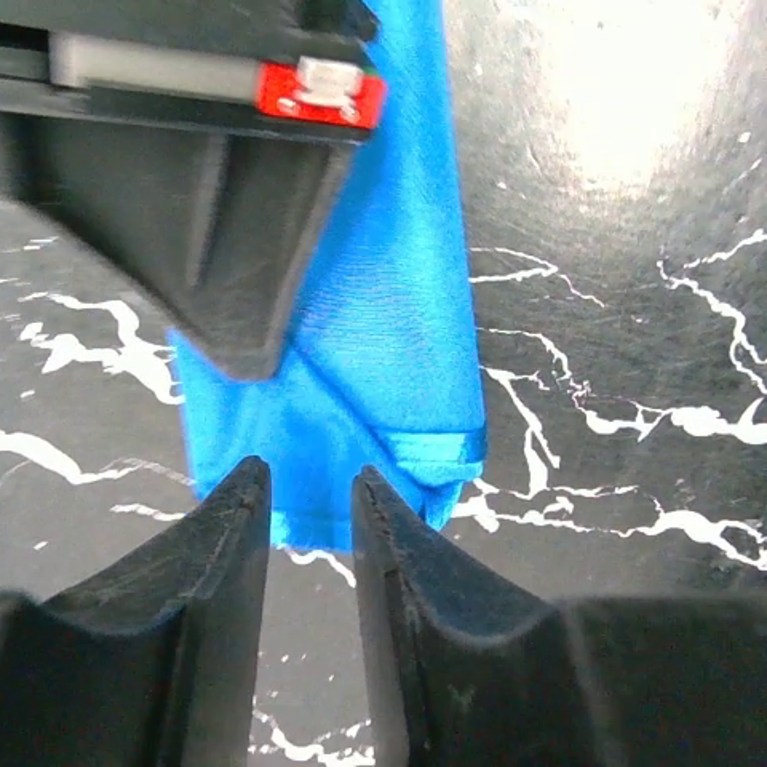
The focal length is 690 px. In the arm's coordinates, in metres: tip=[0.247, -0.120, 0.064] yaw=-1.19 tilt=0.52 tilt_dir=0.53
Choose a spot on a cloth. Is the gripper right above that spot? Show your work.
Cloth: at (371, 398)
Spot straight below the gripper: (321, 405)
Gap right in the picture ≈ 0.014 m
Gap up in the picture ≈ 0.002 m
Picture right, in the arm's axes = (cos(yaw), sin(yaw)) = (cos(-1.19), sin(-1.19)) = (0.372, -0.928)
Picture up, in the arm's axes = (-sin(yaw), cos(yaw)) = (0.928, 0.372)
Move = gap right × picture right + gap up × picture up = 0.014 × (0.372, -0.928) + 0.002 × (0.928, 0.372) = (0.007, -0.012) m
New position = tip + move = (0.247, -0.120) + (0.007, -0.012) = (0.254, -0.132) m
Distance to move = √(0.007² + (-0.012)²) = 0.014 m
Lined up (within 0.02 m)? 0.014 < 0.02, so yes
